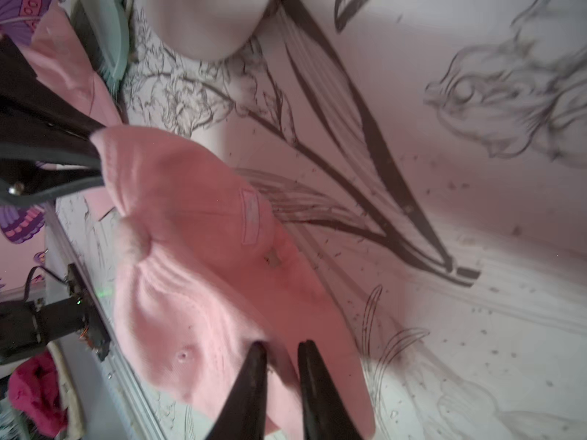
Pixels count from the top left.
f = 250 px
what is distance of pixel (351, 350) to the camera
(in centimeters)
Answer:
15.6 cm
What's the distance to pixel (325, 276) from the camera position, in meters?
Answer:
0.169 m
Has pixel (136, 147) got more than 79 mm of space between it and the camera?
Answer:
yes
